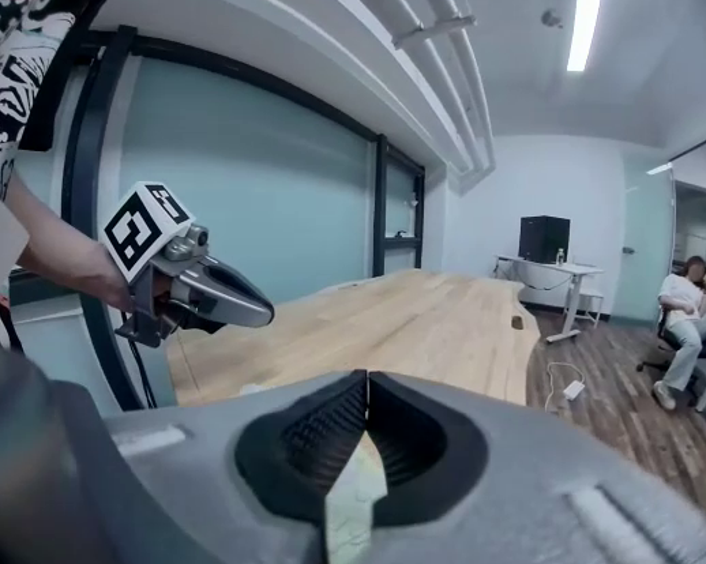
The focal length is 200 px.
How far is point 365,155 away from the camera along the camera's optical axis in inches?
58.84

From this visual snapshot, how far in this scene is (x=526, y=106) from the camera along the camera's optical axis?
1849 millimetres

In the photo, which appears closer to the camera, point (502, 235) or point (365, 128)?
point (365, 128)

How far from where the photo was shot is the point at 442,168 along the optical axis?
81.03 inches

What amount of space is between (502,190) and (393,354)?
3.298m

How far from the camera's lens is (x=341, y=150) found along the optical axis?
128.9 cm

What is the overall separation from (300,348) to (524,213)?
11.016 feet

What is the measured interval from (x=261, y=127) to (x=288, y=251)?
68.4 cm

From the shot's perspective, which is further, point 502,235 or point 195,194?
point 502,235

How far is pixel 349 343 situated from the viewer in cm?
45.5

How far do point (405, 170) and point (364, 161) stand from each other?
74.7 cm

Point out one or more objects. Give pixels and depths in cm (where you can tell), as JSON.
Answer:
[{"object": "chair", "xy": [668, 341]}, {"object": "monitor", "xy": [544, 243], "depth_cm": 159.5}, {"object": "pale printed sheet", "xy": [349, 502]}]

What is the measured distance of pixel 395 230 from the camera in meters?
2.061

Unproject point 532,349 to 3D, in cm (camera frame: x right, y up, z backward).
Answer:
(41.1, -16.3, -37.0)

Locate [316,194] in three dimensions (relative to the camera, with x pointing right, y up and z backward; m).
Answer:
(-0.231, 0.549, -1.219)

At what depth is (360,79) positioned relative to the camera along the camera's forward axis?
0.798 meters

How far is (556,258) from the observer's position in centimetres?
157.2

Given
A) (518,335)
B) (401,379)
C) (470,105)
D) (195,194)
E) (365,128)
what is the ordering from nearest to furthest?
(401,379)
(518,335)
(195,194)
(365,128)
(470,105)
